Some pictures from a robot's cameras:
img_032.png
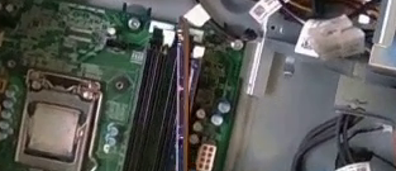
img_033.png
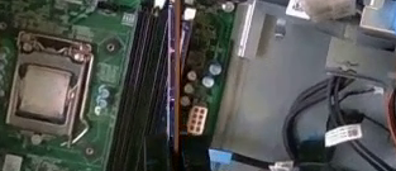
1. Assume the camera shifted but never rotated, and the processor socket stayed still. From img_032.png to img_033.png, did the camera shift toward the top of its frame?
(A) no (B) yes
(A)
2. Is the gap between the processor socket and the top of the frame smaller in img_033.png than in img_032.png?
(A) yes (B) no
(A)
